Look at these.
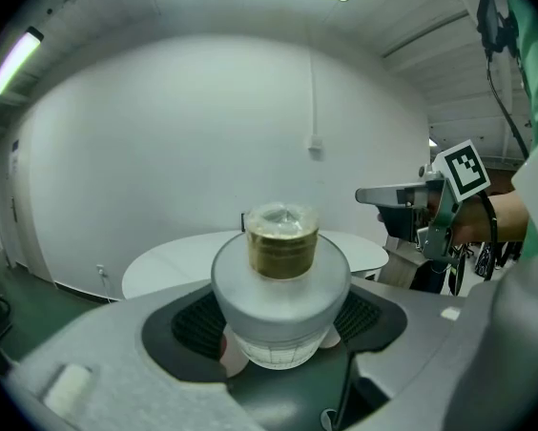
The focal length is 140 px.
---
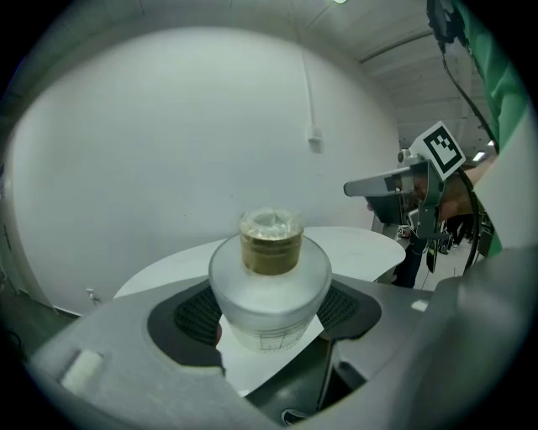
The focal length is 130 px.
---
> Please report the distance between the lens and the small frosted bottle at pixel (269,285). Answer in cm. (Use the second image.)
Around 6 centimeters.
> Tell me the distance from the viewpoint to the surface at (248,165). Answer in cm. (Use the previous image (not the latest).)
Close to 87 centimeters.
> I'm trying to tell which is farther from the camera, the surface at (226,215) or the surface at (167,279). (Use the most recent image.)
The surface at (226,215), by depth.
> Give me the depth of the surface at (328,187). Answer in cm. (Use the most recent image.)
Maybe 87 centimeters.
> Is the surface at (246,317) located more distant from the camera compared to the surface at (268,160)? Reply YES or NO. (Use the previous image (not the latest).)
NO
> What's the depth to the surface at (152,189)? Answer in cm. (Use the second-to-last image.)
Estimated at 78 centimeters.
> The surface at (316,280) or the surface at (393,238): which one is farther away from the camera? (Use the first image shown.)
The surface at (393,238) sits farther back.
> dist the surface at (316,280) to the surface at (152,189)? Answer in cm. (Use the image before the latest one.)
Just about 106 centimeters.
